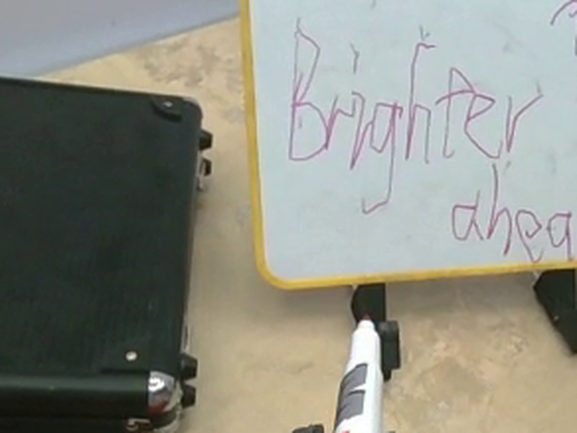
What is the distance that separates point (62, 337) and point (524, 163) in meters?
0.311

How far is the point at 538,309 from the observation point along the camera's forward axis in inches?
22.35

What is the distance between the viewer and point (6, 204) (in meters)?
0.500

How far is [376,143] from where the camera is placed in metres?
0.500

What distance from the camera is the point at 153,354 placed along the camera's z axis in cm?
41.6

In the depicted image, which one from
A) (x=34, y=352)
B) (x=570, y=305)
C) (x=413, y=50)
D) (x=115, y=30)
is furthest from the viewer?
(x=115, y=30)

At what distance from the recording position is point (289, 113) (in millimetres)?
486

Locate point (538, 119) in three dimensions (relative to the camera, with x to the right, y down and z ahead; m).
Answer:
(0.167, -0.065, 0.511)

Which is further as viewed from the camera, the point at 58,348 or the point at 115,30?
the point at 115,30

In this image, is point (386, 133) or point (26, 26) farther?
point (26, 26)

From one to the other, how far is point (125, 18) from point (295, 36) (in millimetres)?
395

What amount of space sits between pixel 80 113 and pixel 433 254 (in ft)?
0.893

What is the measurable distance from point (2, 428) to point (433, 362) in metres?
0.268

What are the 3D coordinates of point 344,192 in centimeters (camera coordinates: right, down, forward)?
(3.7, -1.5, 50.6)

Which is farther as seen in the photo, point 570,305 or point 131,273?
point 570,305

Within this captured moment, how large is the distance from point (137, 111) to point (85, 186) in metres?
0.097

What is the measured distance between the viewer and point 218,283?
0.553m

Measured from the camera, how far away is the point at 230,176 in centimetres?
65.4

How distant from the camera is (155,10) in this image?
845 millimetres

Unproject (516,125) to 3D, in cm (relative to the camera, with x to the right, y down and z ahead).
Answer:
(15.2, -6.1, 51.1)

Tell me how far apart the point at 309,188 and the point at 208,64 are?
13.28 inches

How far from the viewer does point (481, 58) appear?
0.498 m

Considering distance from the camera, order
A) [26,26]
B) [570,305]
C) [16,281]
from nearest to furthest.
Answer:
[16,281] < [570,305] < [26,26]
